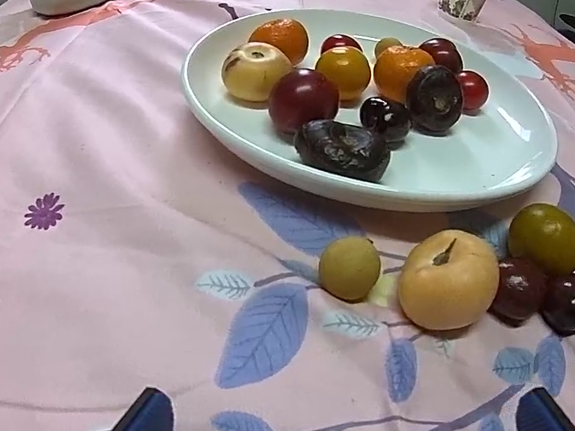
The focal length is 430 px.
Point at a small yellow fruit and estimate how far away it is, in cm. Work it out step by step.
Location: (348, 262)
Opposite edges: (349, 236), (349, 302)
Size in the image = 302 - 236 = 66 px
Real size ≈ 2.7 cm
Distance from the camera = focal length × real size / size in the image = 430 × 2.7 / 66 = 17.6 cm
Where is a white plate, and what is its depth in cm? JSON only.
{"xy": [502, 150], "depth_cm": 27.3}
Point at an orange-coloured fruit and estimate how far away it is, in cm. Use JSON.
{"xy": [287, 34], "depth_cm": 27.0}
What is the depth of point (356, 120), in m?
0.266
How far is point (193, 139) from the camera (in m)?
0.237
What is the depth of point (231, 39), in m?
0.276
